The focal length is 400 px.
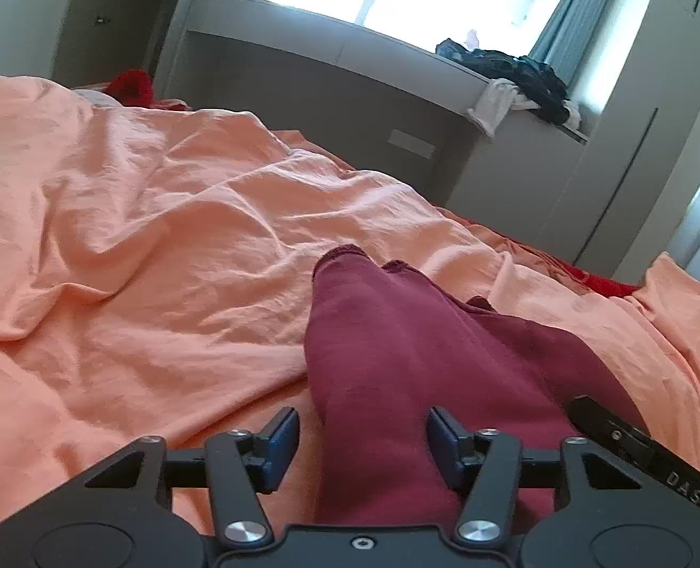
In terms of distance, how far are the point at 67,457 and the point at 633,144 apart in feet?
7.019

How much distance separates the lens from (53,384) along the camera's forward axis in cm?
18.4

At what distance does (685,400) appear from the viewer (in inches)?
13.13

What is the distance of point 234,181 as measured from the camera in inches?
16.64

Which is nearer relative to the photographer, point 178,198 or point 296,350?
point 296,350

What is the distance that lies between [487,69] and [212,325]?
1674mm

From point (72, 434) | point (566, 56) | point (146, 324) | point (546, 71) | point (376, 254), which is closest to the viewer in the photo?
point (72, 434)

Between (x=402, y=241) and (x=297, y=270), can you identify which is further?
(x=402, y=241)

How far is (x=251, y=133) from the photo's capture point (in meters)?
0.574

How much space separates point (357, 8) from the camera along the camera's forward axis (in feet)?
6.170

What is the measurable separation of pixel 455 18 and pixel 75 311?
246.9 cm

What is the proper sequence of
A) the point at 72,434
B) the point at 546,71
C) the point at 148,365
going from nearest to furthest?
the point at 72,434 → the point at 148,365 → the point at 546,71

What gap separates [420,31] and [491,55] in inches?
28.83

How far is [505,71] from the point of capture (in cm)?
144.4

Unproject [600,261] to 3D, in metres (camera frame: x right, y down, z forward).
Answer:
(1.282, -0.145, 1.774)

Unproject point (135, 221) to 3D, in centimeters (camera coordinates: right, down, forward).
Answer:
(-20.0, -6.2, 33.4)

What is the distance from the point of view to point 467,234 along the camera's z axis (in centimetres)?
61.4

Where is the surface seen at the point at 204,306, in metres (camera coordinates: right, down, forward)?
(-0.107, 0.015, 0.282)

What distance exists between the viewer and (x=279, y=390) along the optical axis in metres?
0.226

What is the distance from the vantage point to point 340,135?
2.079 m

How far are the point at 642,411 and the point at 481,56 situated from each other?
1658mm

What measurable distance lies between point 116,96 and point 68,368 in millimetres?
1033

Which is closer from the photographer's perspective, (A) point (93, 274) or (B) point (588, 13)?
(A) point (93, 274)
